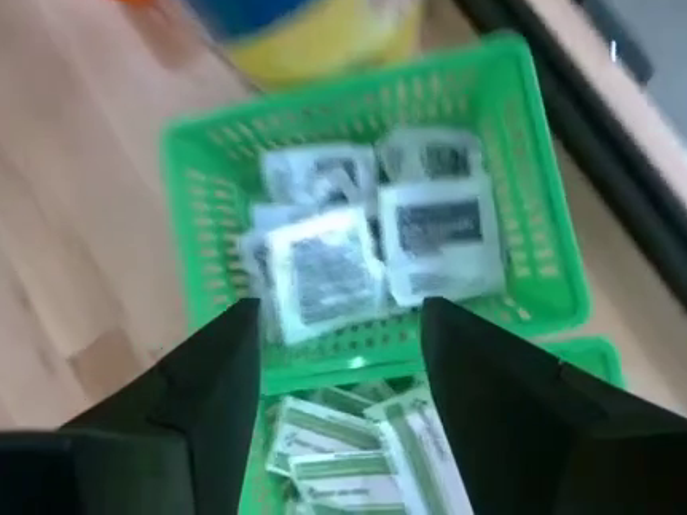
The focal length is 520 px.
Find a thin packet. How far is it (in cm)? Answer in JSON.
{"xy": [345, 482], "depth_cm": 21.4}
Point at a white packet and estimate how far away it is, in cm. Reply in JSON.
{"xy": [316, 429], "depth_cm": 22.0}
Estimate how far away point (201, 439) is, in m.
0.063
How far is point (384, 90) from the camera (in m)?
0.215
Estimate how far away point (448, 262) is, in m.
0.236
